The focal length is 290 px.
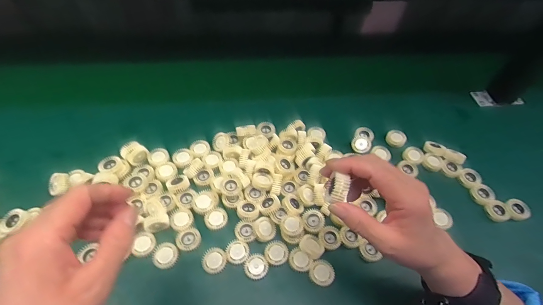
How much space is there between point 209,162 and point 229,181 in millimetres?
54

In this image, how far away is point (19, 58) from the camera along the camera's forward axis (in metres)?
1.604

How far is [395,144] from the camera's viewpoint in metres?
0.495

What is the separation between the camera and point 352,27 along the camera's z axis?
3.950 feet

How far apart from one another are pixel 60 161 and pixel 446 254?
0.515m

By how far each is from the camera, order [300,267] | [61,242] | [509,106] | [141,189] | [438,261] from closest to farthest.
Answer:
[61,242] → [438,261] → [300,267] → [141,189] → [509,106]

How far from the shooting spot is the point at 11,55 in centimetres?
167.0

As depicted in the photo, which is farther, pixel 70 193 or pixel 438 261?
pixel 438 261

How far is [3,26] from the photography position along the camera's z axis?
1.594 m

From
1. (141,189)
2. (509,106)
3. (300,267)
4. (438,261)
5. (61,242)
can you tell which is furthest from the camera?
(509,106)

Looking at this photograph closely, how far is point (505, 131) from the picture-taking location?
506 mm

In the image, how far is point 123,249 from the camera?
0.640 ft

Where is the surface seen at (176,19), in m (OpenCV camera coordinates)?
(-0.322, -0.451, 0.971)

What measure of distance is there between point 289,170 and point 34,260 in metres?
0.332

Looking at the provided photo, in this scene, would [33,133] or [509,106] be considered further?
[509,106]

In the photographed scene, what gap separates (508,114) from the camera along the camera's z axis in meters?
0.510

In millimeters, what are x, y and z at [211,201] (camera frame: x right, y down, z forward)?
(-84, 69, 399)

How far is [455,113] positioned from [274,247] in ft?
1.404

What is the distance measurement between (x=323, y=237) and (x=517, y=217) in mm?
286

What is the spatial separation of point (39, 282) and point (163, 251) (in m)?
0.206

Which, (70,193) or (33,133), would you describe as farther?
(33,133)

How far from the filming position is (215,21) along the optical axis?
0.932 meters

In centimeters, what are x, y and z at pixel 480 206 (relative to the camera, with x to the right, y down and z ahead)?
(32.0, 8.2, 43.9)
